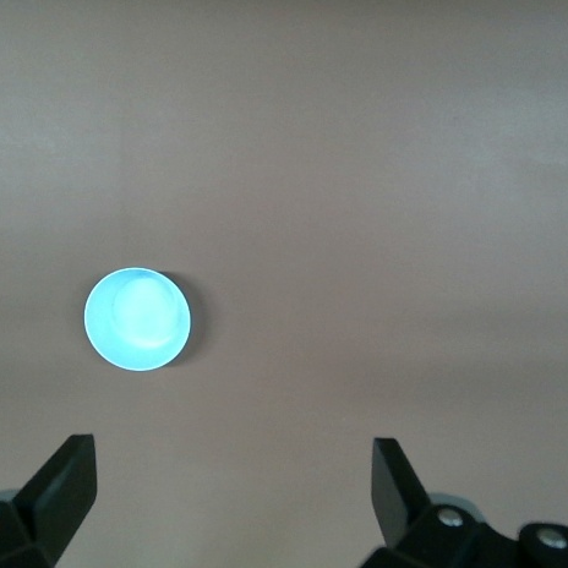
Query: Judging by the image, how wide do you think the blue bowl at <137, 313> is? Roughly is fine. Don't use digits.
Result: one hundred twenty millimetres
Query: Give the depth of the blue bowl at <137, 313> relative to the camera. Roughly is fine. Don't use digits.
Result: five hundred seventy-five millimetres
